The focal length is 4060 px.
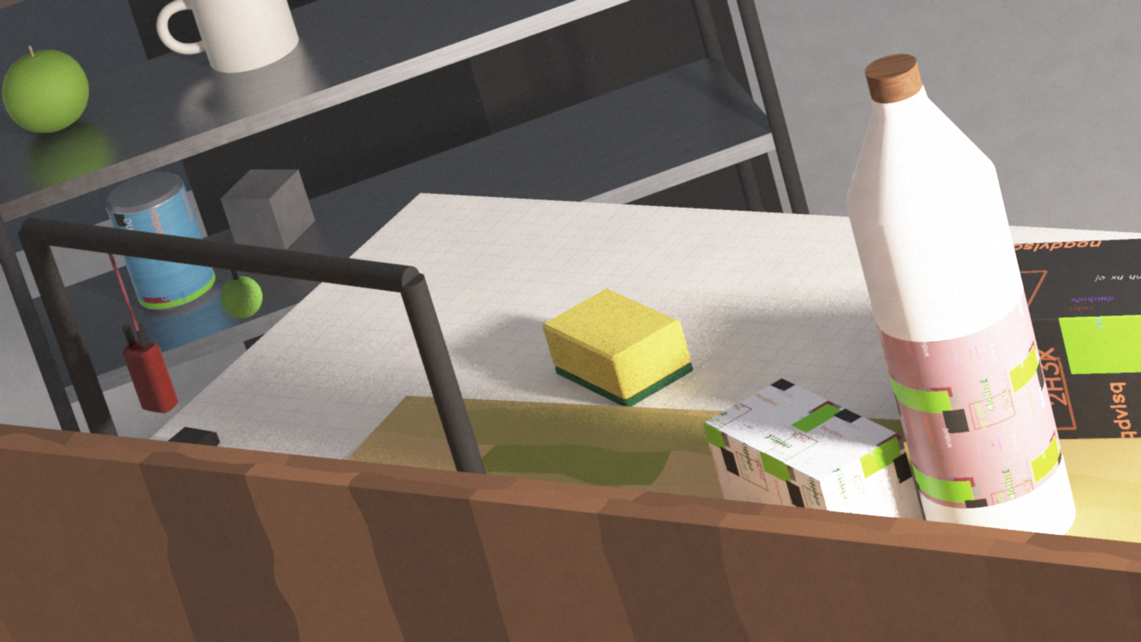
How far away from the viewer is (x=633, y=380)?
268.2 centimetres

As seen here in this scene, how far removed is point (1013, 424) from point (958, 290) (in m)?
0.097

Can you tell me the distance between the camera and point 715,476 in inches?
101.37

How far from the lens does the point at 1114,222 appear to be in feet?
15.288

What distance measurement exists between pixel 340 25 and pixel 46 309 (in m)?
1.091

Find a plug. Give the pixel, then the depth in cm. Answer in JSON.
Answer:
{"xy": [148, 372], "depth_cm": 264.2}

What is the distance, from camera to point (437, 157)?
3.872 metres

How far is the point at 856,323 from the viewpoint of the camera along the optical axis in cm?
270.9

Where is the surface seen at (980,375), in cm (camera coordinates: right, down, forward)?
(23.6, 3.1, 234.1)

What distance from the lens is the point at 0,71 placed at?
5.271 m

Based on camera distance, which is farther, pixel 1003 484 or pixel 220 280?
pixel 220 280

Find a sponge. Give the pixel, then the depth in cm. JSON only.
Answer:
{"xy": [618, 348], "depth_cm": 267.8}

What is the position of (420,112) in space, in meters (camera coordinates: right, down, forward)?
(-0.157, -0.218, 4.224)

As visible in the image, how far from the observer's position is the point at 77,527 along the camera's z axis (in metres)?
1.968

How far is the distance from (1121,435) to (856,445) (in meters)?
0.184

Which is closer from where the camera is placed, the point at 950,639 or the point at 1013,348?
the point at 950,639

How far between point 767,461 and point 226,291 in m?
0.364

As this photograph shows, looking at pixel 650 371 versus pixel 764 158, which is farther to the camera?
pixel 764 158

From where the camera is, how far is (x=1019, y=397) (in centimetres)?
235.8
